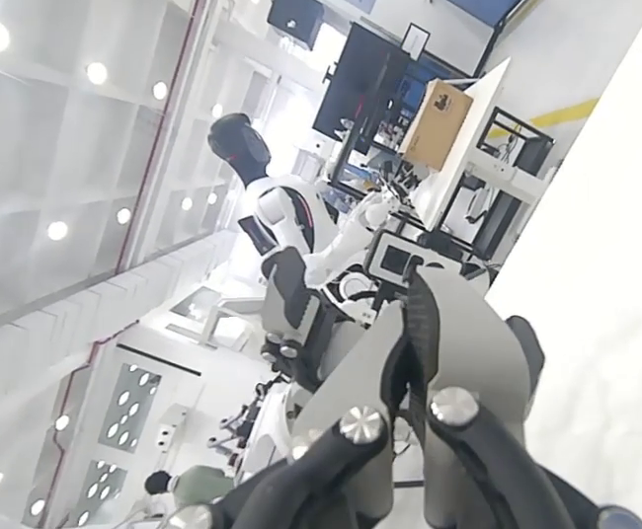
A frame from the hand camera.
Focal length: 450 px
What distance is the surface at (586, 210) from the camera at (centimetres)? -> 39.8cm
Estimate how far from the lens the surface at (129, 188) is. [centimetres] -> 564.0cm
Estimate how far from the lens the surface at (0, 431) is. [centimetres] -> 514.7cm
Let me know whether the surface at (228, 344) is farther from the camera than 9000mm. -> No
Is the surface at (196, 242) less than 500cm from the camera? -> No
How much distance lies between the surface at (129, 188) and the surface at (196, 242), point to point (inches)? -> 40.3in
